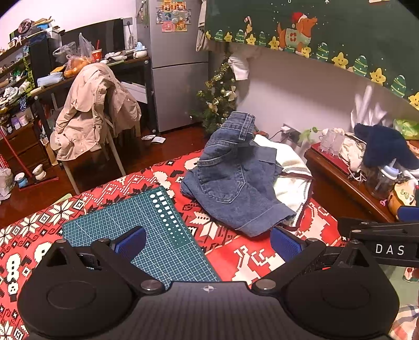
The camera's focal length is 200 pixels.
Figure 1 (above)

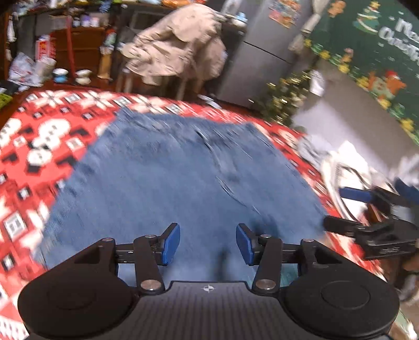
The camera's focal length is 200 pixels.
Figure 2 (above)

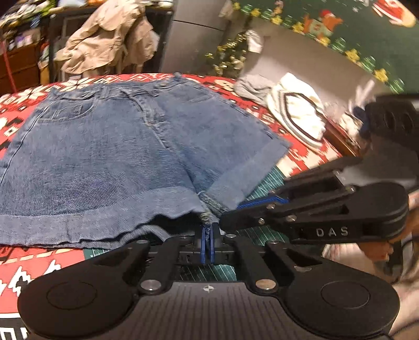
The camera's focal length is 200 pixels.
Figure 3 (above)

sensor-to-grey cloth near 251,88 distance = 47.7 centimeters
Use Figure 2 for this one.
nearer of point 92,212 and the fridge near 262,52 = point 92,212
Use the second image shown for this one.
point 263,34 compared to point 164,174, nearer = point 164,174
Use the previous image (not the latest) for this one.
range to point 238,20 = 107.8 centimeters
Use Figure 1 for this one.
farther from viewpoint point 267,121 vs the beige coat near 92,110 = point 267,121
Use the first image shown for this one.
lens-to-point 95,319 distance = 3.7 centimeters
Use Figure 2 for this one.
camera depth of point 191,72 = 95.7 centimeters
